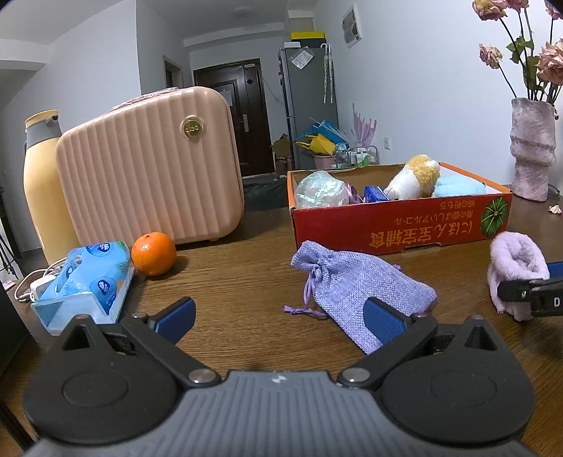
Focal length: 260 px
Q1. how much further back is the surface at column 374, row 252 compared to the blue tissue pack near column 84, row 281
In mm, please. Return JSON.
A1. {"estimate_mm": 90}

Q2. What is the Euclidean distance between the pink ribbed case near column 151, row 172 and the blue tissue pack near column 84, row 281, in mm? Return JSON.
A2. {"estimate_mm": 185}

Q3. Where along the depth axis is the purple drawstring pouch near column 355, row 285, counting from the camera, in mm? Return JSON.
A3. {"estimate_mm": 207}

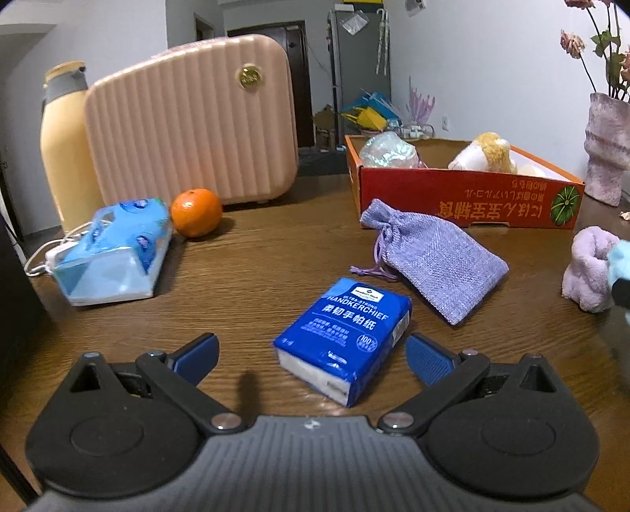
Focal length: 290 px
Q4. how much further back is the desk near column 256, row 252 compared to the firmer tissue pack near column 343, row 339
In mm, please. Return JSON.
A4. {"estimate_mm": 141}

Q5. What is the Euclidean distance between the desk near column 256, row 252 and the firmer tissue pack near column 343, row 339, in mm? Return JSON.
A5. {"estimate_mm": 168}

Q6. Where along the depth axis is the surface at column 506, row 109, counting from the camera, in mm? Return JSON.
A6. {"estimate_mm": 961}

